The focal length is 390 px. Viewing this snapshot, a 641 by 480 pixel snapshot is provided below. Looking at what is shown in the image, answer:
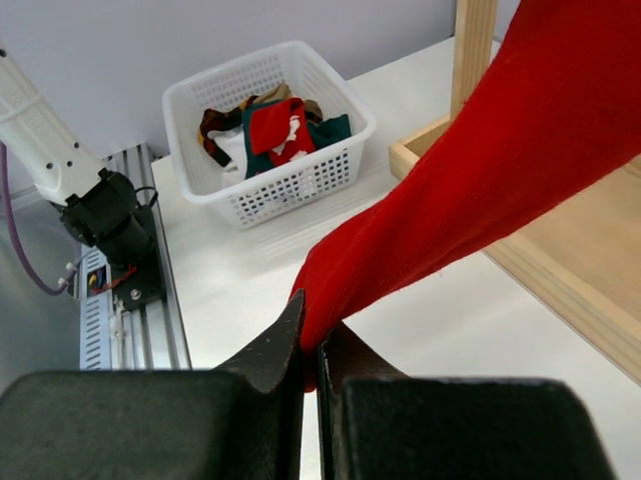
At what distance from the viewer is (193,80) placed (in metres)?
0.680

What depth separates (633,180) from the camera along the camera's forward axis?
47.8 cm

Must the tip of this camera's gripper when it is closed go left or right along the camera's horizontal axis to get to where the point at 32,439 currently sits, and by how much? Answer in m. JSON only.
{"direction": "left", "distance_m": 0.019}

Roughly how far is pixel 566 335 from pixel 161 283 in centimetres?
47.3

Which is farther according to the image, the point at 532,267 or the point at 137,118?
the point at 137,118

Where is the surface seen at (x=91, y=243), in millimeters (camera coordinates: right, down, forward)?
(-288, 0, 490)

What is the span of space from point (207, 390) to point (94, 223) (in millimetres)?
500

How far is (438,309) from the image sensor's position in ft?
1.396

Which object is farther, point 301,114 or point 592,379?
point 301,114

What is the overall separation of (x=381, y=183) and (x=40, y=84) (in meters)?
0.590

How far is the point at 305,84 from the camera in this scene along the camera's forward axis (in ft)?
2.282

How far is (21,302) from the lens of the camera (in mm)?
562

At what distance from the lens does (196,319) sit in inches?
18.97

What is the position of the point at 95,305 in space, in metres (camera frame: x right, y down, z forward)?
(-0.303, 0.084, 0.524)

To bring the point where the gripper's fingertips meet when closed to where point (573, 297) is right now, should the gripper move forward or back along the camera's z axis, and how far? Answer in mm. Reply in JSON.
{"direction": "forward", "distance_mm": 209}

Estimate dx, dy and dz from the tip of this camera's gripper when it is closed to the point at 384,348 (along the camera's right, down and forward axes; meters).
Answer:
(0.070, 0.090, 0.261)

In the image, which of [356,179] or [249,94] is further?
[249,94]

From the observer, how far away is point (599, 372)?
1.156ft

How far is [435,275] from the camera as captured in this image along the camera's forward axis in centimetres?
45.3

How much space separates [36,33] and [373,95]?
555 millimetres

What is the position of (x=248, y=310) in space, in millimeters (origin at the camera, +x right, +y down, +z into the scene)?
(-86, 81, 475)

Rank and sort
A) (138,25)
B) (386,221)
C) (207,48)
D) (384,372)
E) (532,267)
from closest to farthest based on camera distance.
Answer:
(384,372), (386,221), (532,267), (138,25), (207,48)

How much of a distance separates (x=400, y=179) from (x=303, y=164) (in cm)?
16.1

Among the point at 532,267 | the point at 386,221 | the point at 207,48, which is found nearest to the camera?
the point at 386,221

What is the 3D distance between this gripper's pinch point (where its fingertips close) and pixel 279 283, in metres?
0.348

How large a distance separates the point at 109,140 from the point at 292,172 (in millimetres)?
476

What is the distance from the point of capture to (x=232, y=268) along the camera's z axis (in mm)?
524
